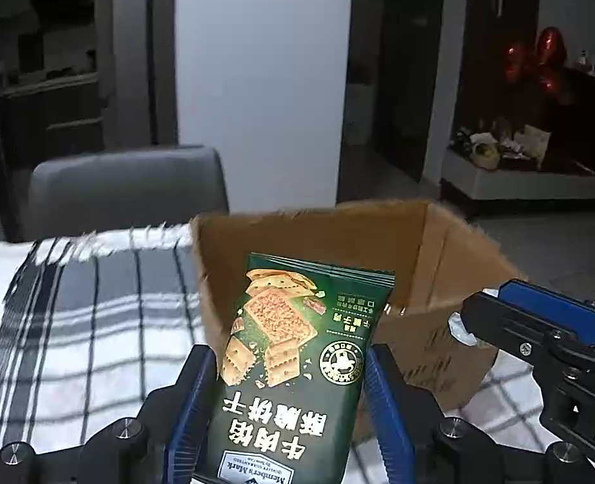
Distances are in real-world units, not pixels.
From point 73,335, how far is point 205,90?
105.5 cm

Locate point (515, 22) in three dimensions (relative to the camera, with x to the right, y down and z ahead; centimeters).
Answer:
(148.7, -150.0, 206.5)

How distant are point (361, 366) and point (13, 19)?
3947mm

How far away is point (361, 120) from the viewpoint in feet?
11.566

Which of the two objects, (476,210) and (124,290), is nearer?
(124,290)

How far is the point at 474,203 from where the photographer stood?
2410 millimetres

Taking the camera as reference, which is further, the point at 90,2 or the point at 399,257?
the point at 90,2

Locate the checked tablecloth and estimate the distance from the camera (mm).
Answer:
(102, 331), 405 mm

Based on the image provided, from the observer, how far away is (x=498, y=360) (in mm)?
394

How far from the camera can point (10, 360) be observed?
34.3cm

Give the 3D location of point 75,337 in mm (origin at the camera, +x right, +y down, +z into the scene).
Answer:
(-256, 109, 392)

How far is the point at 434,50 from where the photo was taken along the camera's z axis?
2.490m

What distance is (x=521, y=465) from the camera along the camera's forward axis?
0.215 ft

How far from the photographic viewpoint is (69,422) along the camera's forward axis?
11.56 inches

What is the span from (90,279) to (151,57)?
1.000 m

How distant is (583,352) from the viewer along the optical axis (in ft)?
0.319

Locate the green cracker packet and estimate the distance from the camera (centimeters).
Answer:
(294,376), 11.3 centimeters

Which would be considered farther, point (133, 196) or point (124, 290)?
point (133, 196)

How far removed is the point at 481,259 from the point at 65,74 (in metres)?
3.602
